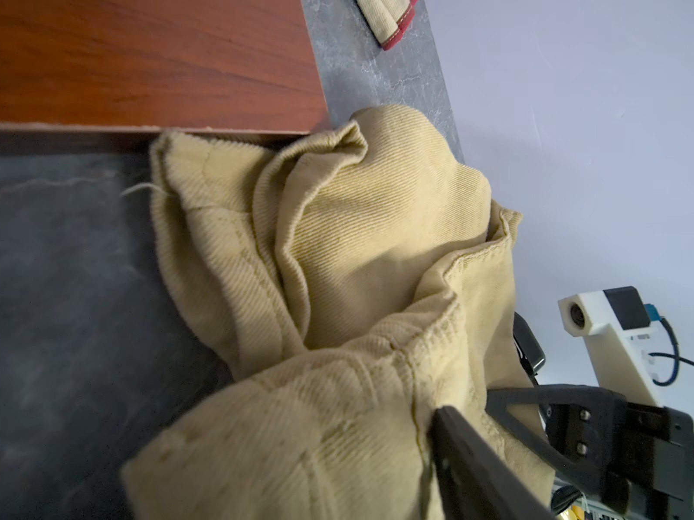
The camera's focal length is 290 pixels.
Measured from the camera, the spot at [170, 245] is 0.078m away.
The spot at [643, 478] sits 0.161m from the camera.
A straight line from the spot at [306, 325] to the spot at [249, 256] would be 0.031m long.
